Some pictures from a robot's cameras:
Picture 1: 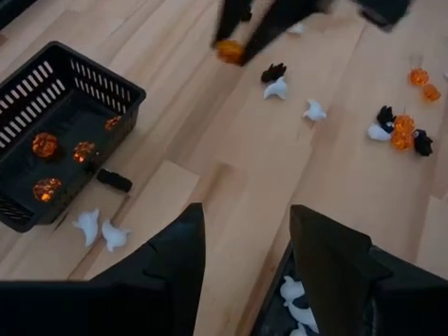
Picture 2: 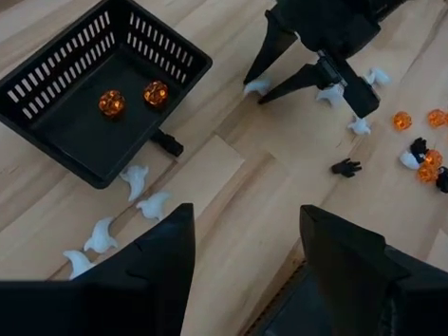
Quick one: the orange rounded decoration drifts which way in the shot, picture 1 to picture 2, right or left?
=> Right.
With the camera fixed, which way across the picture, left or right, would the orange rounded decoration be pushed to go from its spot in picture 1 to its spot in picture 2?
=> Right.
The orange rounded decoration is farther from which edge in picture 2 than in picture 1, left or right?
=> Left.
